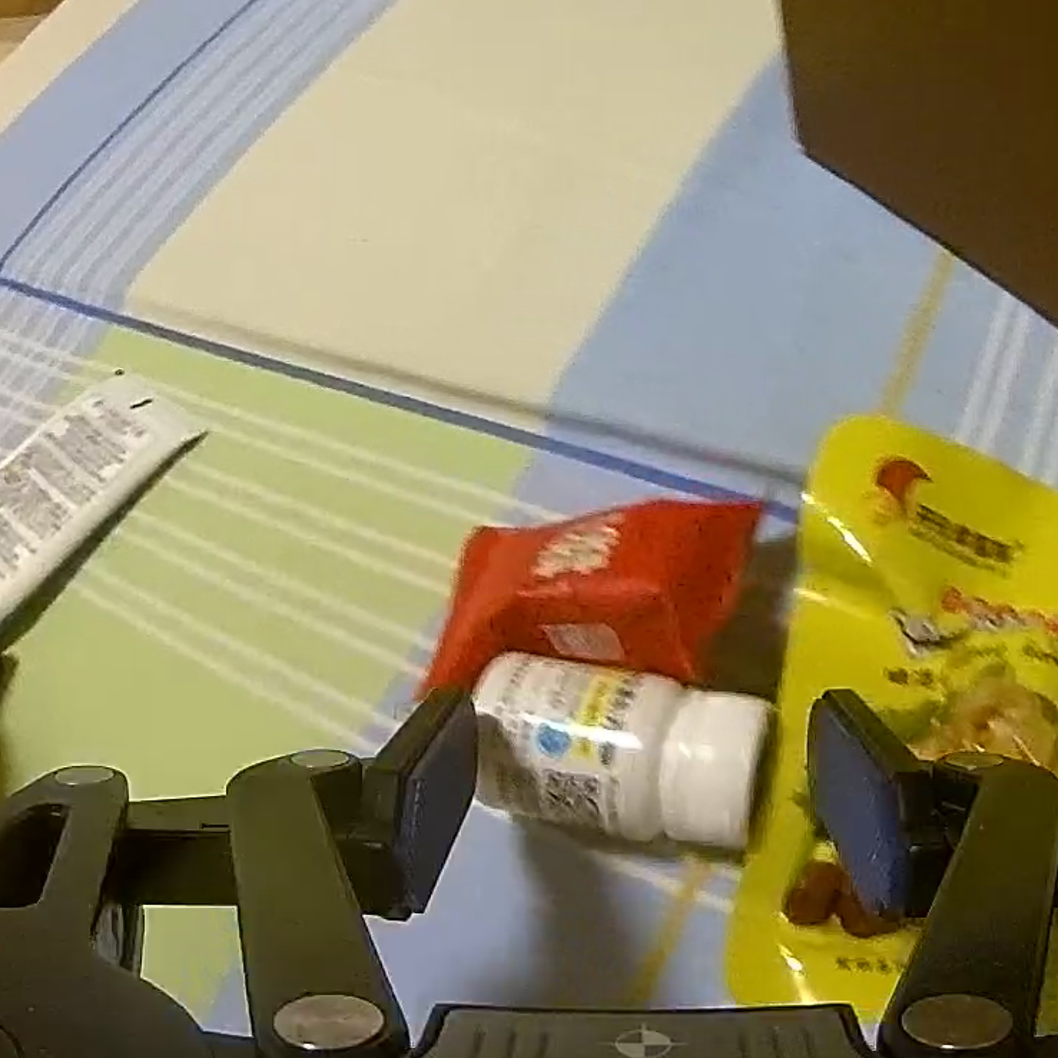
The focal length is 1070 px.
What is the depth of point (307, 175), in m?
0.302
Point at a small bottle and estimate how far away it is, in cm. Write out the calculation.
Pixel: (624, 755)
Edge pixels: (597, 831), (628, 670)
Apparent size = √((628 - 597)² + (831 - 670)²) = 164 px
Physical size ≈ 2.6 cm
Depth = focal length × physical size / apparent size = 1070 × 2.6 / 164 = 17.0 cm
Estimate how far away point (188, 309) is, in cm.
27.9
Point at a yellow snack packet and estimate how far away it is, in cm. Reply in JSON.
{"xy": [1005, 613], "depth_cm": 17.7}
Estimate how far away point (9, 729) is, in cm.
21.1
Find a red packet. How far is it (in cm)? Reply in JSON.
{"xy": [632, 587], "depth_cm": 17.0}
